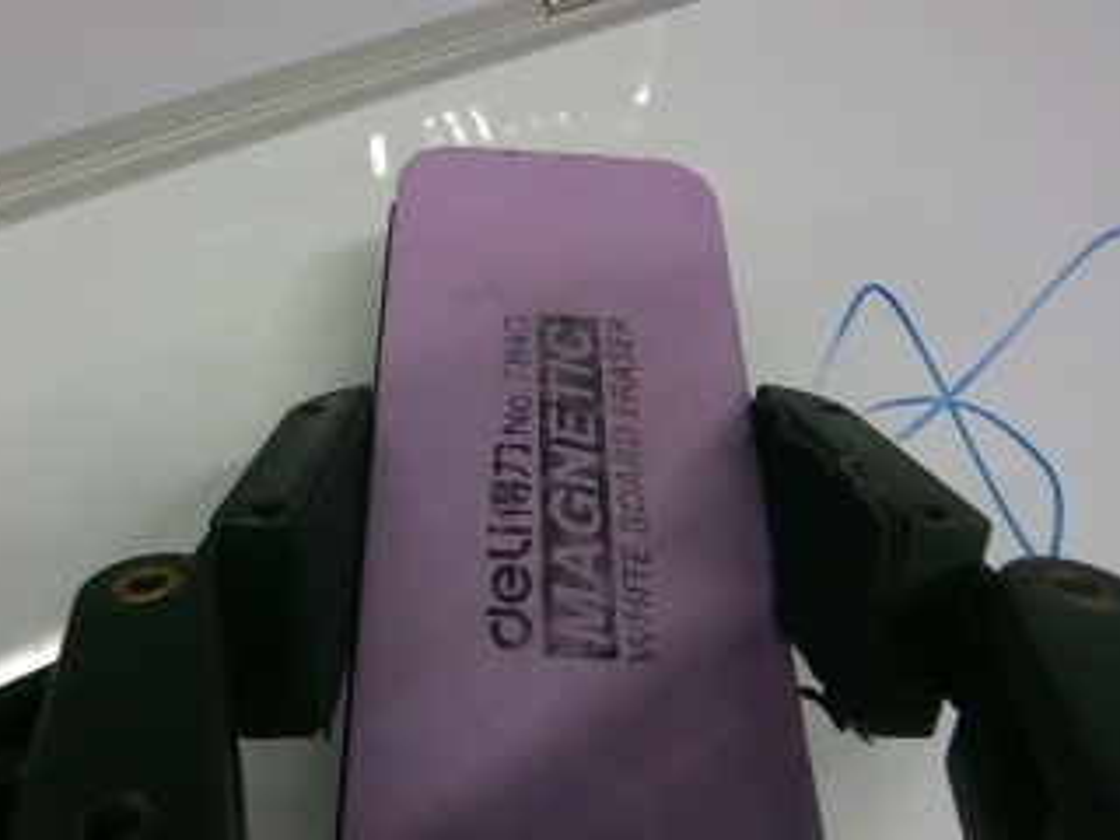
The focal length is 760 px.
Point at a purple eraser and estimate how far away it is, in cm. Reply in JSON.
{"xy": [575, 701], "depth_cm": 7.6}
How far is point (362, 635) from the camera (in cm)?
7.8
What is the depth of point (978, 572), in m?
0.067
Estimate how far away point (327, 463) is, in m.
0.077
